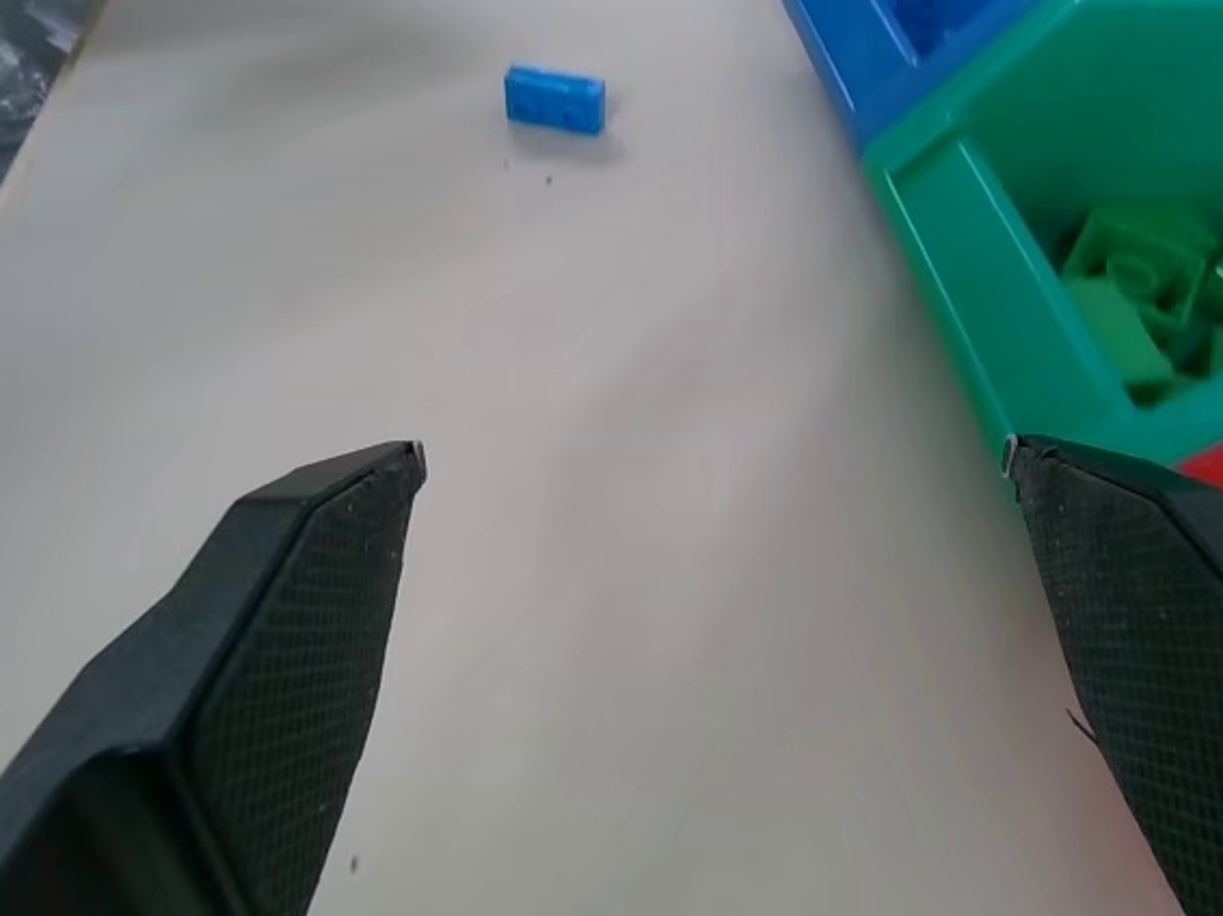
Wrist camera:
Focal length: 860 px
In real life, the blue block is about 3.4cm long.
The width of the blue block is 1.8cm.
